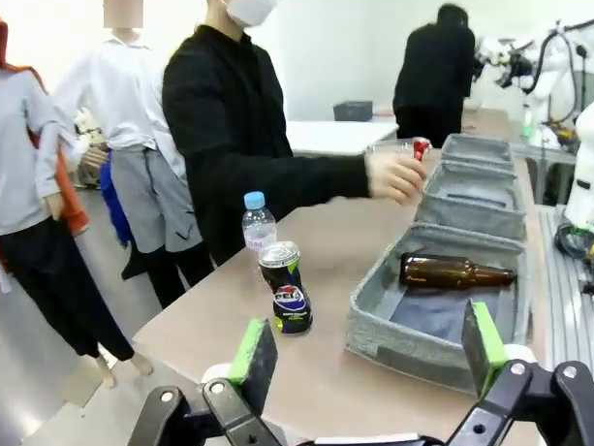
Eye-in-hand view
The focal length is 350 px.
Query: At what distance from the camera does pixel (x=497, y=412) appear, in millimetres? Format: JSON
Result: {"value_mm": 65}
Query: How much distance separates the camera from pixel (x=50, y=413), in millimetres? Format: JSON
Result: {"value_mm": 1174}
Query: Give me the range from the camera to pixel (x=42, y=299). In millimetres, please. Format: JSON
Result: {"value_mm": 1098}
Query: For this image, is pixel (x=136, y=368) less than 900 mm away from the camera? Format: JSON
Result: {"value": false}
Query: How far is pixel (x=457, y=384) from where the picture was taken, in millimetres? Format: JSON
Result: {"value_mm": 363}
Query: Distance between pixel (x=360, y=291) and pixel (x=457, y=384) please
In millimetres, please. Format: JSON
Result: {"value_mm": 175}
